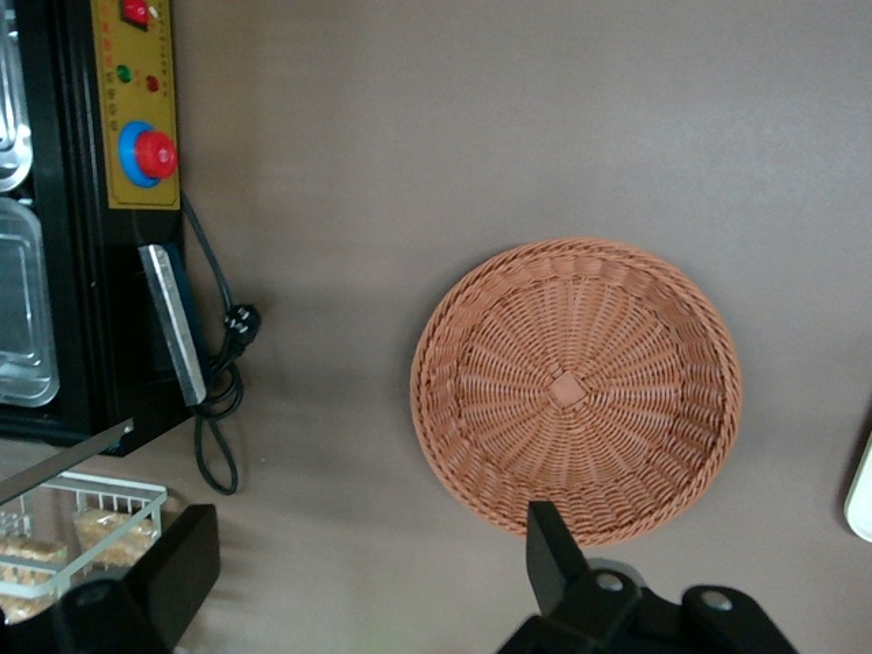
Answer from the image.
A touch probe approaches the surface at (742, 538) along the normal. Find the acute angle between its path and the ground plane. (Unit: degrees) 90
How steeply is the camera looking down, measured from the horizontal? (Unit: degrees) 75
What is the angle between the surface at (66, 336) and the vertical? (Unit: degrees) 88
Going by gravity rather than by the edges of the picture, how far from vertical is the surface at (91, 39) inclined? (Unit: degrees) 2
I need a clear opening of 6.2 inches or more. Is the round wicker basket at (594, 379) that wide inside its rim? yes
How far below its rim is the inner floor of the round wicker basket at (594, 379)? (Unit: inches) 1.6
